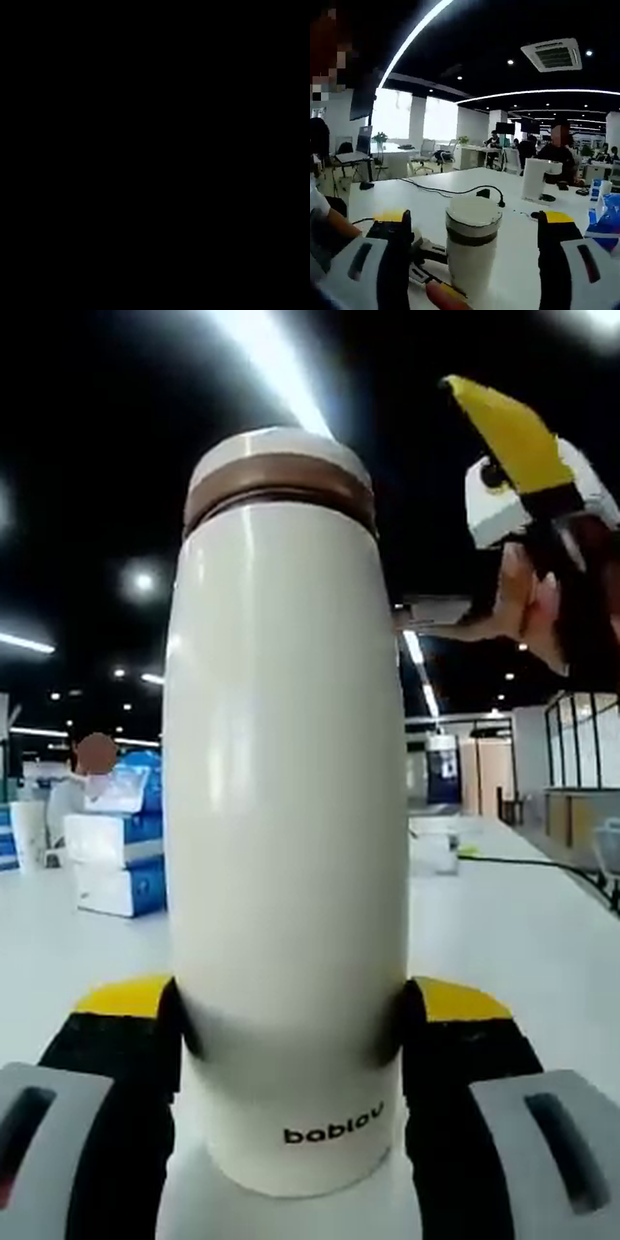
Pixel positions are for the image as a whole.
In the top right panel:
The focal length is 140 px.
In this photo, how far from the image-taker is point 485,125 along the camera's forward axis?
6.547 metres

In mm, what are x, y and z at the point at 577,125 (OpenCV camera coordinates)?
(5003, -1290, 4473)

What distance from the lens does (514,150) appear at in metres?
2.384

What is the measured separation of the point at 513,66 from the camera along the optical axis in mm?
2749

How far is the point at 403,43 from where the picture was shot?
1.588 m

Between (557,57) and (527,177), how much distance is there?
7.805ft

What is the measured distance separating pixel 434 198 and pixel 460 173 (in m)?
0.522

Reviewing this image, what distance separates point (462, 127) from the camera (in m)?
5.963

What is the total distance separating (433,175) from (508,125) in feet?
12.267

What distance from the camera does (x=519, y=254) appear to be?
274 millimetres

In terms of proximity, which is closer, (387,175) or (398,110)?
(387,175)

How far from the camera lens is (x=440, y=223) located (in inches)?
16.97

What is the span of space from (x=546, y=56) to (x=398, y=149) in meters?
3.356

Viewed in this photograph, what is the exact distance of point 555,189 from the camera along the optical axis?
0.773m

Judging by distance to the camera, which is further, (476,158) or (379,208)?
(476,158)

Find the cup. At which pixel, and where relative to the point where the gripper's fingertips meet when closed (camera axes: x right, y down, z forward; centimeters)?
[470,258], offset (-1.3, 6.5, -0.8)

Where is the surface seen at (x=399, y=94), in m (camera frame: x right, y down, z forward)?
(-2.463, -2.209, 4.282)

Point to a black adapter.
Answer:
[483, 192]
